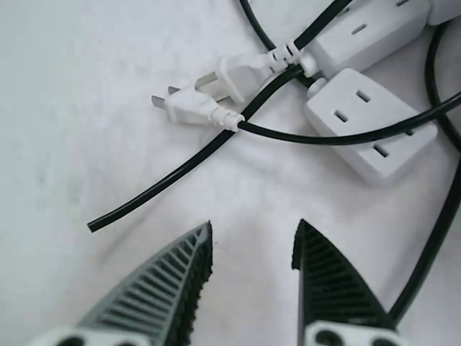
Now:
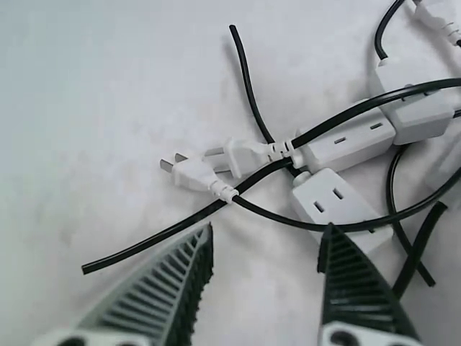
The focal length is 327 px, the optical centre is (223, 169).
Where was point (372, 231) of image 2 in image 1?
[409, 132]
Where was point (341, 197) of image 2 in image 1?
[368, 100]
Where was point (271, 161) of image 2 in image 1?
[274, 73]
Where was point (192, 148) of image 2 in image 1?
[186, 76]
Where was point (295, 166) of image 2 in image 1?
[307, 75]
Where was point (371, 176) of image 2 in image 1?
[405, 68]
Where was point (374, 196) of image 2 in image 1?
[409, 93]
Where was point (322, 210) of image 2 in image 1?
[345, 120]
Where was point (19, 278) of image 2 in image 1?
[35, 244]
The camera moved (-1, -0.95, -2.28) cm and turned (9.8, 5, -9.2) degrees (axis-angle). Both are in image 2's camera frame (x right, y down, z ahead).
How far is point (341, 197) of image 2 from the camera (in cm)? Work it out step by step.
In image 1: (368, 100)
Lens distortion: small
With the camera's turn undone = (368, 100) rotated by (-9.8, -5, 9.2) degrees = (337, 179)
Shift in y = 179 - 197 = -18 px
Pixels from centre = 179 - 169 = 10 px
Depth = (focal length * move down - pixels from centre * move ahead) / shift = (327 * (-0.95) - 10 * (-2.28)) / (-18) = (-310.65 - (-22.8)) / (-18) = -287.85 / (-18) = 16.0 cm
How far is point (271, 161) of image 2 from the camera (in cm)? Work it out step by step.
In image 1: (274, 73)
Lens distortion: small
With the camera's turn undone = (274, 73) rotated by (-9.8, -5, 9.2) degrees = (254, 139)
Shift in y = 139 - 161 = -22 px
Pixels from centre = 139 - 169 = -30 px
Depth = (focal length * move down - pixels from centre * move ahead) / shift = (327 * (-0.95) - (-30) * (-2.28)) / (-22) = (-310.65 - 68.4) / (-22) = -379.05 / (-22) = 17.2 cm
